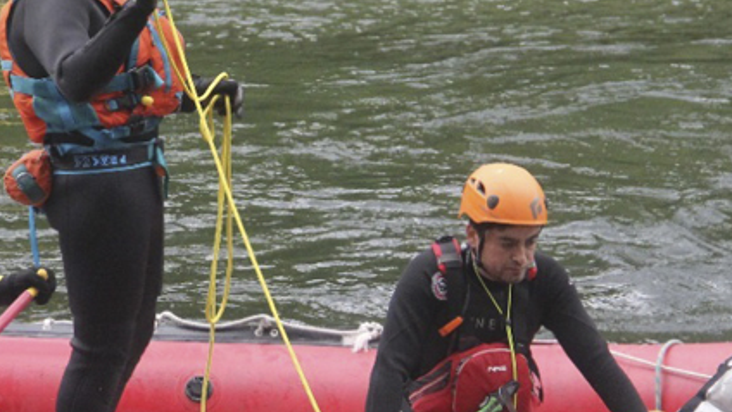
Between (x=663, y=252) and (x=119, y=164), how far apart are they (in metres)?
6.66

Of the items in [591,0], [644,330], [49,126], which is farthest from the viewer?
[591,0]

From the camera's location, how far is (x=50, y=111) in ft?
31.3

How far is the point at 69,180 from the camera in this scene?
9.69 metres

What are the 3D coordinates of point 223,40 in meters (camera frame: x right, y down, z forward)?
(-0.87, -1.02, 22.42)

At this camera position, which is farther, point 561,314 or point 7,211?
point 7,211

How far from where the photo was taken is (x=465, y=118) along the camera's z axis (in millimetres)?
19847

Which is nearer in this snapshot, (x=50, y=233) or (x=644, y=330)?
(x=644, y=330)

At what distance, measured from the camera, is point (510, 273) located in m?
9.80

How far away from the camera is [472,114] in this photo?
1994 centimetres

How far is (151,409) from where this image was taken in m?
11.5

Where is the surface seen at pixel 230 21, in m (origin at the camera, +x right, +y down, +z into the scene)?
(-0.86, -1.17, 23.23)

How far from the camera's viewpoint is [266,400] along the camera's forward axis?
1148cm

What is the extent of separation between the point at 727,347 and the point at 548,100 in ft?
28.9

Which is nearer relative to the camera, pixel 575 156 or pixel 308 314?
pixel 308 314

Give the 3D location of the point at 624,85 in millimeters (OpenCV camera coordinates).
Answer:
(1473, -690, 20920)

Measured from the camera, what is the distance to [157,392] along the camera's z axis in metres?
11.5

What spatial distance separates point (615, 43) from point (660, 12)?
4.92ft

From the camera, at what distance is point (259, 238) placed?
16.2 m

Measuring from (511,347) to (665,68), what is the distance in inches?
458

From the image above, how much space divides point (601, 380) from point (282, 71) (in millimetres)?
11284

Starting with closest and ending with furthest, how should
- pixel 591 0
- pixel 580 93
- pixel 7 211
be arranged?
pixel 7 211 → pixel 580 93 → pixel 591 0

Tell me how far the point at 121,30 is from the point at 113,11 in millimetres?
814
